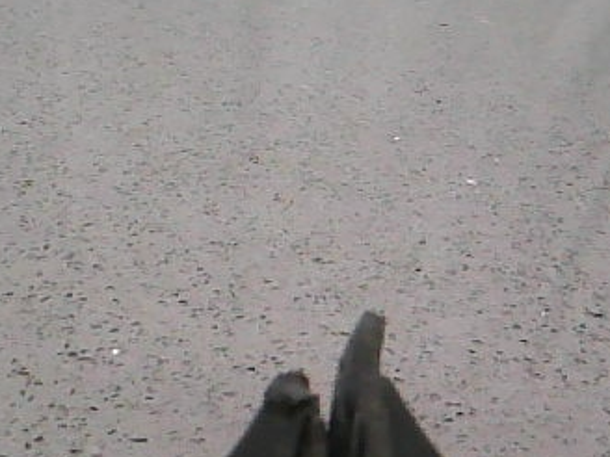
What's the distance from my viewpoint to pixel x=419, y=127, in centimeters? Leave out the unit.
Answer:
42.1
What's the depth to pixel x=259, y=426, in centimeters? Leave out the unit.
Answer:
10.5
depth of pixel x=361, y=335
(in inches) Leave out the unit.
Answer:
5.6
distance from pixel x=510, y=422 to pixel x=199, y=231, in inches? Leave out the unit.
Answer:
5.1
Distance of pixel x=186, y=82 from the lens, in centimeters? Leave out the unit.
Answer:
44.7
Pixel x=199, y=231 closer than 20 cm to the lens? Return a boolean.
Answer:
False
